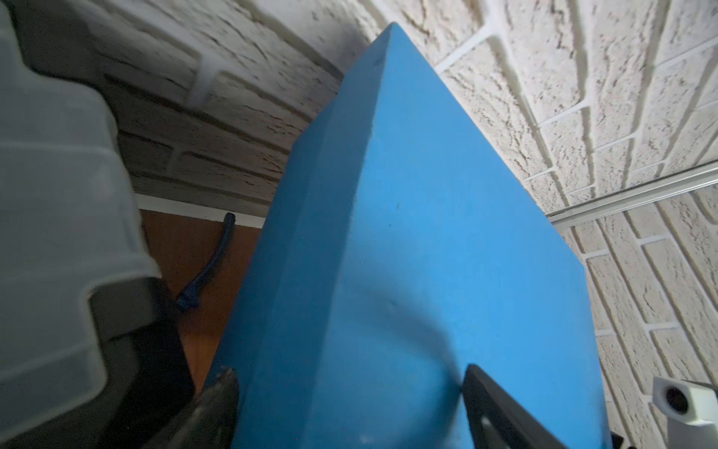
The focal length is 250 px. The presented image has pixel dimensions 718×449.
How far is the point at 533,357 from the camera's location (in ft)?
0.476

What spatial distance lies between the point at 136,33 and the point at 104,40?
1.8cm

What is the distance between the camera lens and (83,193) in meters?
0.087

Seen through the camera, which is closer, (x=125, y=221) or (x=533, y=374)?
(x=125, y=221)

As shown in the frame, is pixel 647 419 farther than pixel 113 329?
Yes

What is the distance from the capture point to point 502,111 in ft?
0.837

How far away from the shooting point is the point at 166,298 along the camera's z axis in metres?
0.100

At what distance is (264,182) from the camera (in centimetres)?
28.5

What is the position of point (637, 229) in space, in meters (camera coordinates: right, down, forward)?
(0.601, 0.002, 0.532)

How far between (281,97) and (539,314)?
9.08 inches

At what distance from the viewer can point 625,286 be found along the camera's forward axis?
0.535 metres

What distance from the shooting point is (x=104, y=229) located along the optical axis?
0.089 m

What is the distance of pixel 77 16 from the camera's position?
0.122 m

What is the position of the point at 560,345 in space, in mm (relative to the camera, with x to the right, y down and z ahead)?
(146, 78, 178)

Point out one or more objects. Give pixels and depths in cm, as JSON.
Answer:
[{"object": "blue shoebox", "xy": [407, 253], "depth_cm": 9.3}]

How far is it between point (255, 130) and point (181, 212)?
13.9cm

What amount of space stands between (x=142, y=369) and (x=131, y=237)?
0.146 ft

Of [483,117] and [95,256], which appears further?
[483,117]
